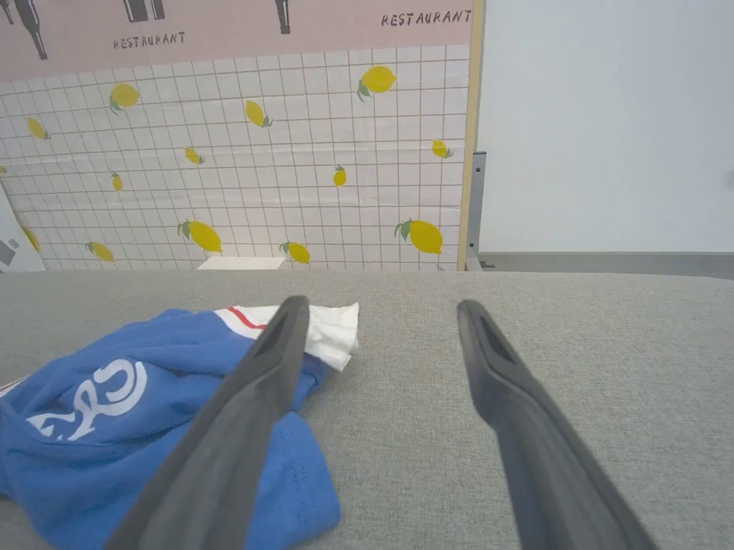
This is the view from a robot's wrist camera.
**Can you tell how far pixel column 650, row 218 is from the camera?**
0.919 meters

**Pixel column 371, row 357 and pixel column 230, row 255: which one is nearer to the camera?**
pixel column 371, row 357

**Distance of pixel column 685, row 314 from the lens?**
0.328 meters

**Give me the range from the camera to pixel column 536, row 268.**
1.016 meters

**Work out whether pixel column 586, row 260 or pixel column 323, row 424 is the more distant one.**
pixel column 586, row 260

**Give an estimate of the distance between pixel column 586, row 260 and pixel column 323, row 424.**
0.981 meters

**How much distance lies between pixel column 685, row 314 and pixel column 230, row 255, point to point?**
0.886 meters

